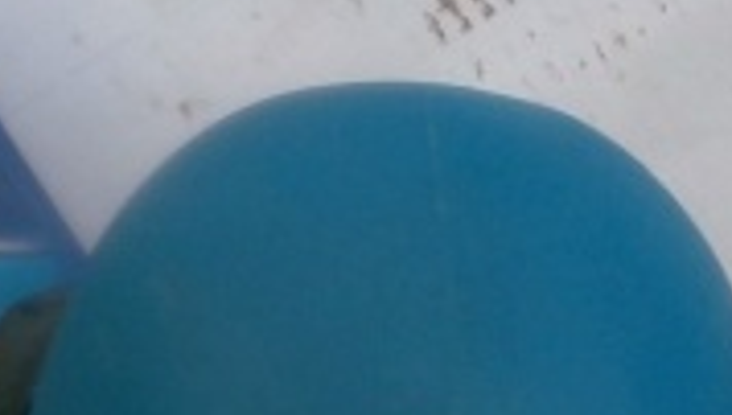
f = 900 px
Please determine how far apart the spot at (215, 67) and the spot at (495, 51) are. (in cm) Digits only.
12.2
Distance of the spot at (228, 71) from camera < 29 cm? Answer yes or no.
no
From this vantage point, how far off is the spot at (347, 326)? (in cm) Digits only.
6.9
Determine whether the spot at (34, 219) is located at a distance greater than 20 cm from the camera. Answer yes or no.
yes
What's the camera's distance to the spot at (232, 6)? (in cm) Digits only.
39.5
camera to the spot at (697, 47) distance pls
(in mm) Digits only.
415
